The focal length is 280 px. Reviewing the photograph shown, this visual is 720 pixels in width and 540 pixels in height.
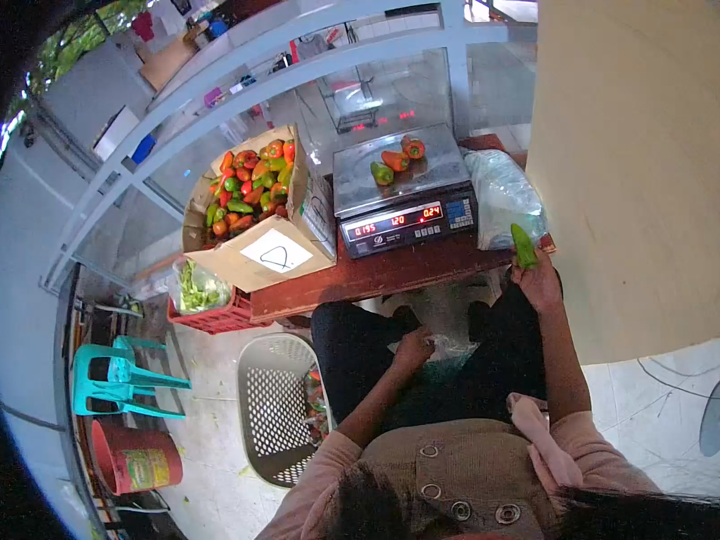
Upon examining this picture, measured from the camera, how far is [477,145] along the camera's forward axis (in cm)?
68.7

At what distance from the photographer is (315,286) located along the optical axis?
28.32 inches

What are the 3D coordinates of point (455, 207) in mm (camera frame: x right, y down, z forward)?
(227, -151, 623)

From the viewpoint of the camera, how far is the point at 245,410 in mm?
713

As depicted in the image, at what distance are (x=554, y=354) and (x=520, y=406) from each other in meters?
0.125

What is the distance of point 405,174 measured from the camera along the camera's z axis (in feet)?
2.184

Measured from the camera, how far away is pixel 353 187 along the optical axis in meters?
0.694

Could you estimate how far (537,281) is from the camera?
434 mm

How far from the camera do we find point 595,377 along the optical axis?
0.702 meters

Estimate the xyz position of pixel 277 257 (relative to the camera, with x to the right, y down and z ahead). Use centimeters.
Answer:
(-19.5, -2.9, 63.0)

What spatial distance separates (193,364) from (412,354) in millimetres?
1424

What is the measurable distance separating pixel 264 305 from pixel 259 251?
24.6cm

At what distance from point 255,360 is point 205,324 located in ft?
1.835

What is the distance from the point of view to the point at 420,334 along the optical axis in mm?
566

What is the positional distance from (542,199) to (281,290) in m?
0.746

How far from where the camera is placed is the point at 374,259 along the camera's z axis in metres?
0.706

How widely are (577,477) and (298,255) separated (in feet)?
2.165

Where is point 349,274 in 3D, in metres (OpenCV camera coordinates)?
(-0.027, 0.012, 0.714)
